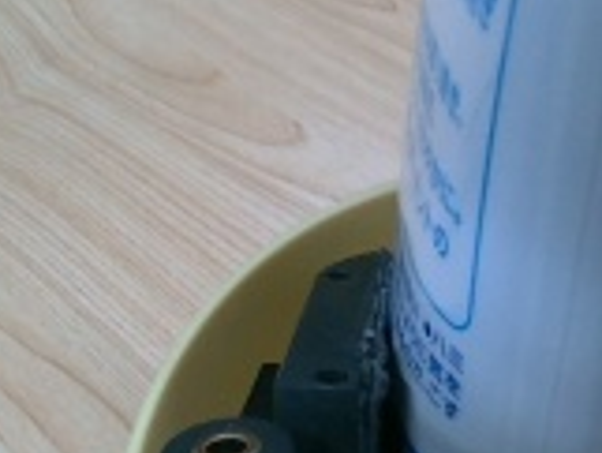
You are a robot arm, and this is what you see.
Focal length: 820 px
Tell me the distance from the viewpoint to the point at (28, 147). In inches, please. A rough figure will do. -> About 11 inches.
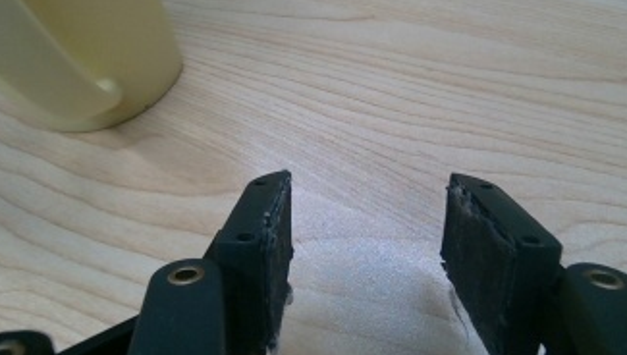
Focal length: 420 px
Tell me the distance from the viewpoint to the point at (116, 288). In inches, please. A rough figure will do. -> About 5 inches.
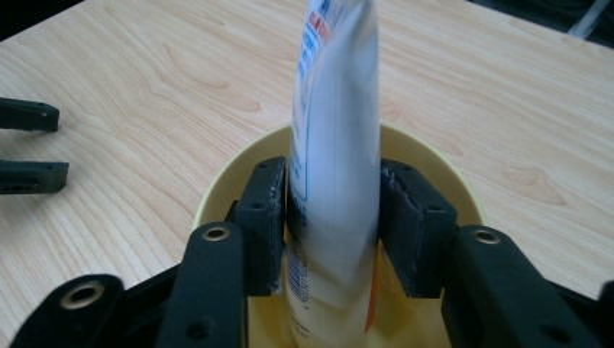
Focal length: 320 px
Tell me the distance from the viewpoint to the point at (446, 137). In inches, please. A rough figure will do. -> About 9 inches.
